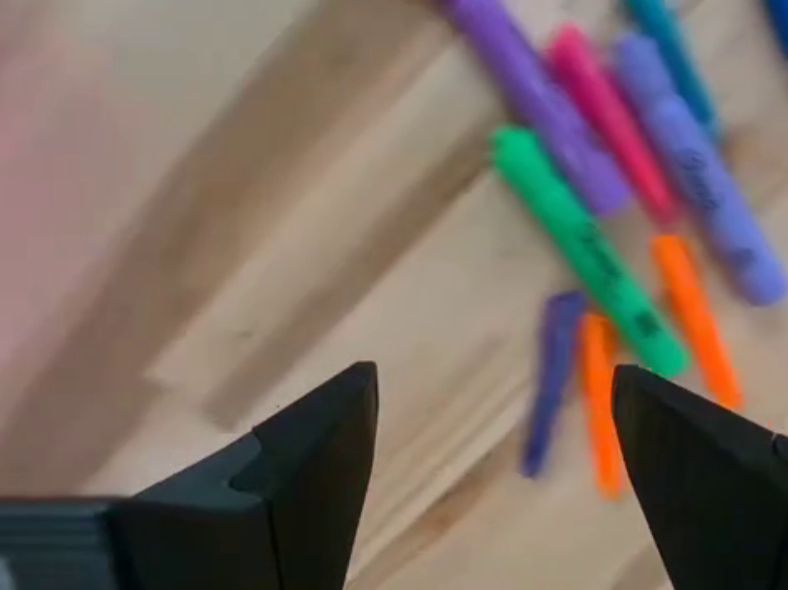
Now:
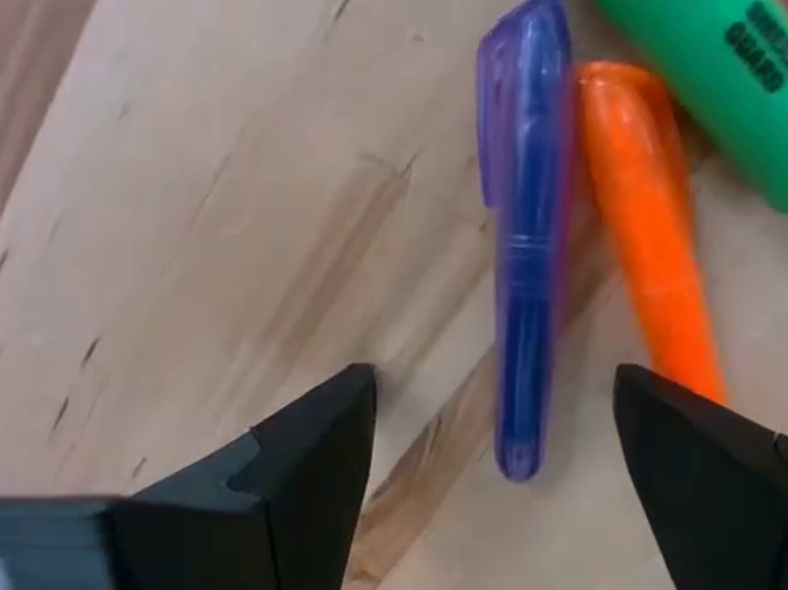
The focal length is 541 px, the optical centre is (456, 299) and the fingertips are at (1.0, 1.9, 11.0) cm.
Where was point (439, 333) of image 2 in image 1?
[499, 413]
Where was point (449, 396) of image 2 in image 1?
[498, 440]
